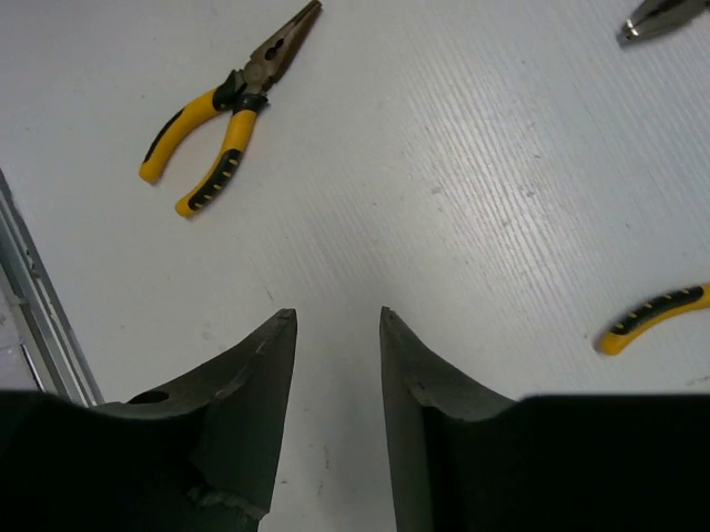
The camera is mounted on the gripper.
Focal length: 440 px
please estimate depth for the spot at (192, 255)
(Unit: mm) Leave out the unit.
306

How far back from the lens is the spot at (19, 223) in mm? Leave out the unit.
335

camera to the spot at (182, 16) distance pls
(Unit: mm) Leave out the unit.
302

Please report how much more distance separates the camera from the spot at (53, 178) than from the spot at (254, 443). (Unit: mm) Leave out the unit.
234

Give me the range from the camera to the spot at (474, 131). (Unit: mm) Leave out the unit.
265

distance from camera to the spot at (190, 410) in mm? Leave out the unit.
65

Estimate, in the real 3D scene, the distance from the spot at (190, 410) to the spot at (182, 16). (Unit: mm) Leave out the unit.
326

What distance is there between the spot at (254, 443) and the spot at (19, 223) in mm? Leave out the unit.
350

